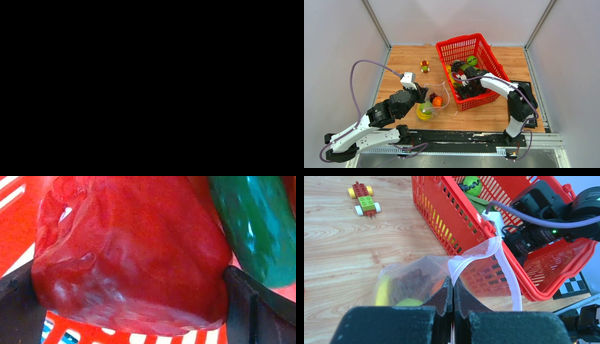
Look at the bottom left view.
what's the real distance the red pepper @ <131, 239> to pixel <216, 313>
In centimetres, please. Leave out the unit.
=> 4.4
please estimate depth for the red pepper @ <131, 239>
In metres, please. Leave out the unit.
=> 0.107
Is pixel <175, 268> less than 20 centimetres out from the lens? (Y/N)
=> Y
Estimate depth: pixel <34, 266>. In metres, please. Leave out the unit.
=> 0.118
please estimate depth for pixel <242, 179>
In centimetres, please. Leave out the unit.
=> 11.8
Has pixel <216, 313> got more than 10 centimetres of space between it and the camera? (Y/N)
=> Y
